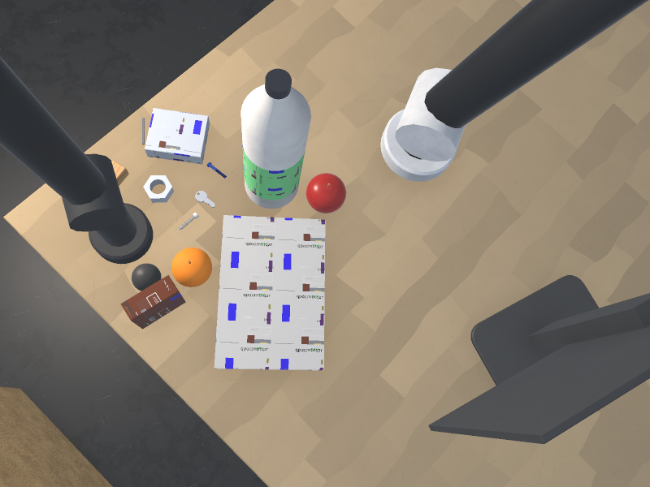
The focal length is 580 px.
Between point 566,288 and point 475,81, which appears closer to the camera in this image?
point 475,81

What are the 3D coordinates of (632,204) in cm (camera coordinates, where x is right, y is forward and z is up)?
(53.9, 101.4, 6.8)

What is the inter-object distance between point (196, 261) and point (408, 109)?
0.387m

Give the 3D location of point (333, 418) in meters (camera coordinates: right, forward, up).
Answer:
(0.013, 0.857, -0.260)

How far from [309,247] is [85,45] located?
1.336 meters

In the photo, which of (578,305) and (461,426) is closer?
(461,426)

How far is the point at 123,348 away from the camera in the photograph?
62.53 inches

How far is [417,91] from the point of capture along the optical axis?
0.868 meters

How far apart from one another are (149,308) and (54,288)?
97.4cm

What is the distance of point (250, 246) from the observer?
896 mm

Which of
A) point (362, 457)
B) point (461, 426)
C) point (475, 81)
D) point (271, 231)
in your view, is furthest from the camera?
point (271, 231)

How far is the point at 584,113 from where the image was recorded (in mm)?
1055

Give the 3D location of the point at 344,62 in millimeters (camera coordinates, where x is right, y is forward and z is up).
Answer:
(35, 1028, 321)

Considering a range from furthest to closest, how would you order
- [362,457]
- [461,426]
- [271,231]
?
1. [271,231]
2. [362,457]
3. [461,426]

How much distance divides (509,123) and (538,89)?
95 mm

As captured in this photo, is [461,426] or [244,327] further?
[244,327]

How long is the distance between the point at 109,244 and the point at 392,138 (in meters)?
0.477

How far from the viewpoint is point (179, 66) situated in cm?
184.6

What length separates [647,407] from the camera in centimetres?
91.6

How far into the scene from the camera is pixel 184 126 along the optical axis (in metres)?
0.928

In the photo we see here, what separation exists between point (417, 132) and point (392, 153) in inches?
4.05

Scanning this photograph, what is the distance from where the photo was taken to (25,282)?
1607 millimetres

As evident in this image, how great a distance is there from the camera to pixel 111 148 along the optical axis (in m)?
0.935
